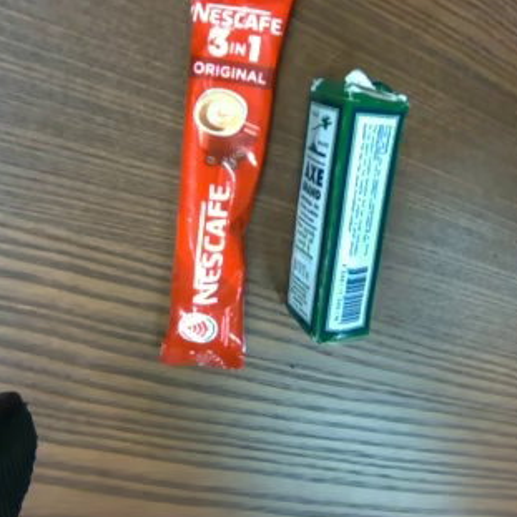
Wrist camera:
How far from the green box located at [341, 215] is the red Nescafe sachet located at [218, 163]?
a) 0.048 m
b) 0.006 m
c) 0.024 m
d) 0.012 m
a
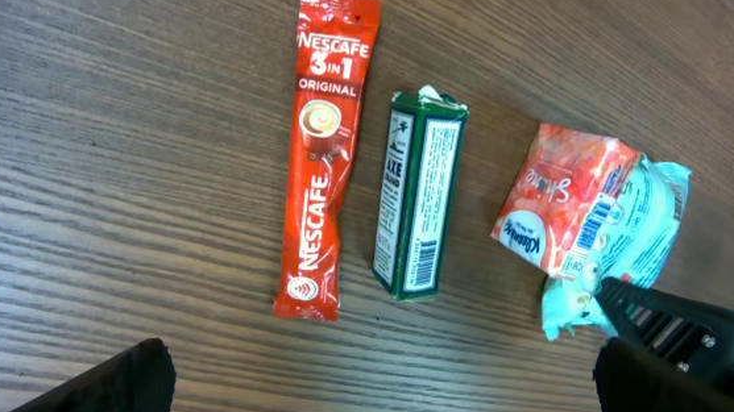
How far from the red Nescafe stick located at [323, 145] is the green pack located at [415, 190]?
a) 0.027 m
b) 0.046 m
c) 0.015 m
b
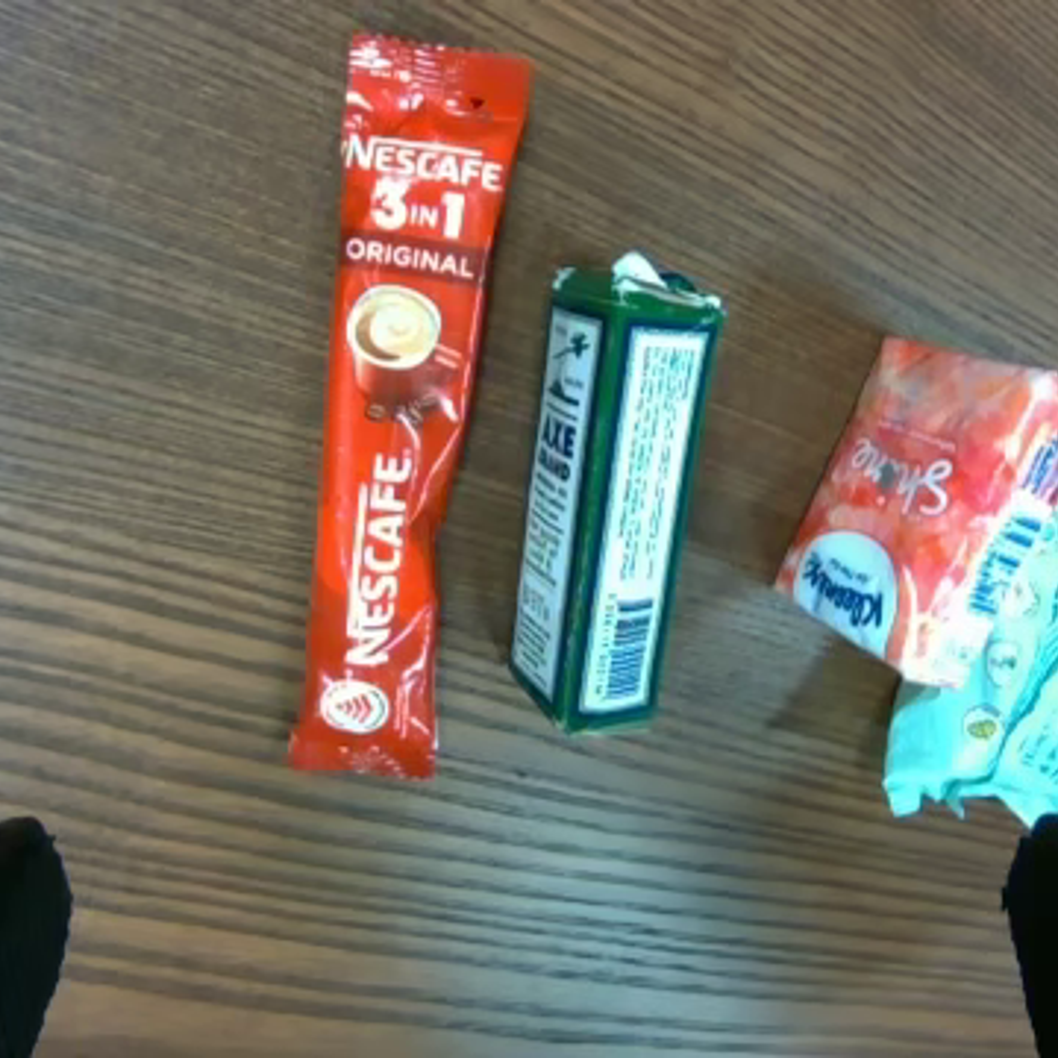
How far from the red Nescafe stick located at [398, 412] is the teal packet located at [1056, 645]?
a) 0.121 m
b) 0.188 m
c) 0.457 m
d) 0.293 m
b
